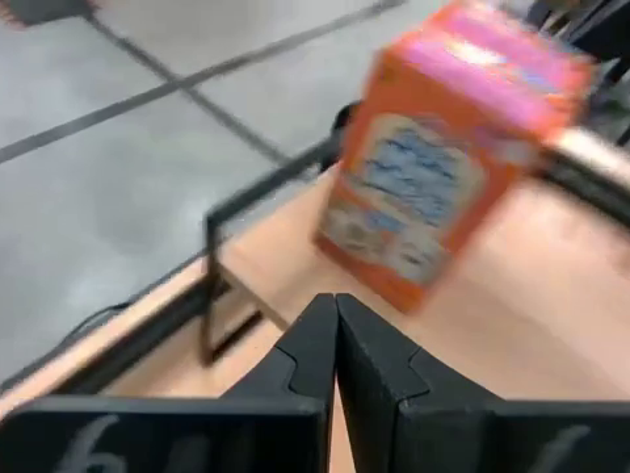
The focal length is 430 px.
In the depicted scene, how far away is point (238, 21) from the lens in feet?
8.243

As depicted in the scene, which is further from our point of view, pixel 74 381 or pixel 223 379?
pixel 223 379

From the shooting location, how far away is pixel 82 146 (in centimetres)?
161.1

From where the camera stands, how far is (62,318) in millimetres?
1182

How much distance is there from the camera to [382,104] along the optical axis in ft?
0.578

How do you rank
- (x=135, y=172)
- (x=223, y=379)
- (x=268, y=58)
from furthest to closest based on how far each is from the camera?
(x=268, y=58) > (x=135, y=172) > (x=223, y=379)

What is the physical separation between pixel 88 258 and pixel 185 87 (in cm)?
102.7

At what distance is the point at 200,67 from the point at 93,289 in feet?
4.348

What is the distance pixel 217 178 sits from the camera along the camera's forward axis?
1.643m

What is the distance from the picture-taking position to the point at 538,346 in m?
0.247

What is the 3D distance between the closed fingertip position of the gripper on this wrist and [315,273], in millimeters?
133

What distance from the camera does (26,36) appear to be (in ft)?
6.534

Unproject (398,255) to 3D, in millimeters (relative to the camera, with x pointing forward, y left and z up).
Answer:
(215, -42, -10)

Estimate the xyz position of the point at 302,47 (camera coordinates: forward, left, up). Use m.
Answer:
(2.453, 0.074, 1.086)

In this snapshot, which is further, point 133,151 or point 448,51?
point 133,151

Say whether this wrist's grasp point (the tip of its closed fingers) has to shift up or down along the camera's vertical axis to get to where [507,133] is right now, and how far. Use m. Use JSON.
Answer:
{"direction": "up", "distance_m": 0.056}

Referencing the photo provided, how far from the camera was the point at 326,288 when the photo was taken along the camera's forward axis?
0.779ft

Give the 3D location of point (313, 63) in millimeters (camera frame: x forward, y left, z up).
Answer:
(2359, 13, 956)

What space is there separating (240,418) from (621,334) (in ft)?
1.008

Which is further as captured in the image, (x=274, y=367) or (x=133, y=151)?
(x=133, y=151)

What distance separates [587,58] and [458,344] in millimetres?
229

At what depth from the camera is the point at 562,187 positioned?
617 millimetres

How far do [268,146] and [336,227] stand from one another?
1.663 meters

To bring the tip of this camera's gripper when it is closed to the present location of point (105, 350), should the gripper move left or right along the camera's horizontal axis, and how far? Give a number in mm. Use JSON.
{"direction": "left", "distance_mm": 169}

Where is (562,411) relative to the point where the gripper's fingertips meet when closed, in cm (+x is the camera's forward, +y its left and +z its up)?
(-7.4, -1.5, 0.6)

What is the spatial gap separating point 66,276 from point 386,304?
4.277 ft

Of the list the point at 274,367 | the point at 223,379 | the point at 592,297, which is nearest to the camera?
the point at 274,367
